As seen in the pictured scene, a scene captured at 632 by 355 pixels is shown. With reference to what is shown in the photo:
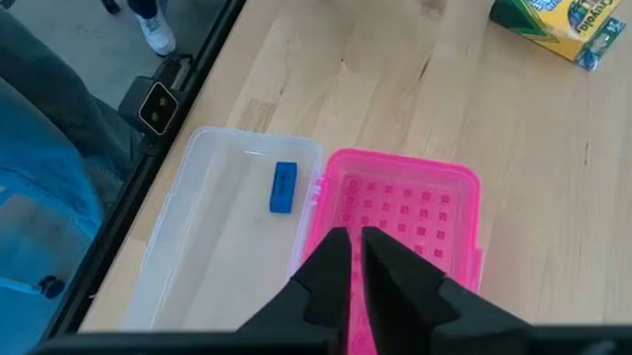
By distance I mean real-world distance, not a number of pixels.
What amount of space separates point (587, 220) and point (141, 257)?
1.341 ft

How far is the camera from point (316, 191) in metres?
0.38

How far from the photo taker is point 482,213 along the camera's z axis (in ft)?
1.16

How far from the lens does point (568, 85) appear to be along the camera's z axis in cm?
38.7

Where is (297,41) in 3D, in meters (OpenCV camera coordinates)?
(-0.021, -0.156, 0.451)

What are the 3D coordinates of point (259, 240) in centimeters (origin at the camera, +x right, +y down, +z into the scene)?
(-5.2, 5.9, 36.9)

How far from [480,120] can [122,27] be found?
1618 mm

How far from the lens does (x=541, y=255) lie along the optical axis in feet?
1.09

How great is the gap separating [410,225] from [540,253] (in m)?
0.11

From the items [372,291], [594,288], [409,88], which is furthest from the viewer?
[409,88]

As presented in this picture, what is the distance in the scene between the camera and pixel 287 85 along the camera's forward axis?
0.43m

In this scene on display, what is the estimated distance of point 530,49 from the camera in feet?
1.34

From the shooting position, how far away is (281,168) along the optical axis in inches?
15.04

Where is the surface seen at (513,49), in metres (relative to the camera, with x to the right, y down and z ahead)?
(0.208, -0.135, 0.410)

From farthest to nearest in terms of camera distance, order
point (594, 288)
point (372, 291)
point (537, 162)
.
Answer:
point (537, 162) > point (594, 288) > point (372, 291)

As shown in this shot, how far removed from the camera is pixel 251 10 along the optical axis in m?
0.48

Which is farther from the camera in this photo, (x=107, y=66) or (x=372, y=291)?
(x=107, y=66)

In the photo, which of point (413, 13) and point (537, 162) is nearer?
point (537, 162)

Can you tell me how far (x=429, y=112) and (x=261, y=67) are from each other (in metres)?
0.19

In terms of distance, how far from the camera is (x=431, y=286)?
0.07 m

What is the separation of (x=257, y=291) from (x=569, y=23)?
1.293ft

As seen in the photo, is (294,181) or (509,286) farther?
(294,181)

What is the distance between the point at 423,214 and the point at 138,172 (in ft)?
0.96
